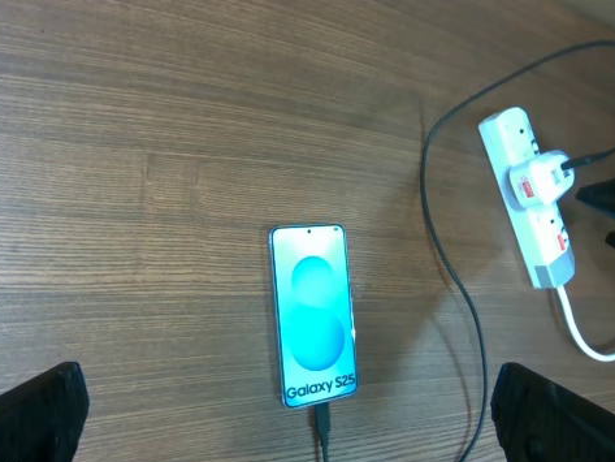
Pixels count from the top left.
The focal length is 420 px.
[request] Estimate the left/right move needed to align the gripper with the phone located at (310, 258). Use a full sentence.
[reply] In the left-right direction, the phone located at (310, 258) is displaced from the claw by 12 mm right.
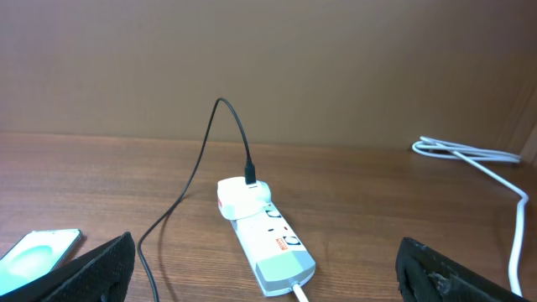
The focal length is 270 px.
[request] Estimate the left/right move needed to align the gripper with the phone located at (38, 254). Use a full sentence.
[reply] In the left-right direction, the phone located at (38, 254) is displaced from the claw by 264 mm left.
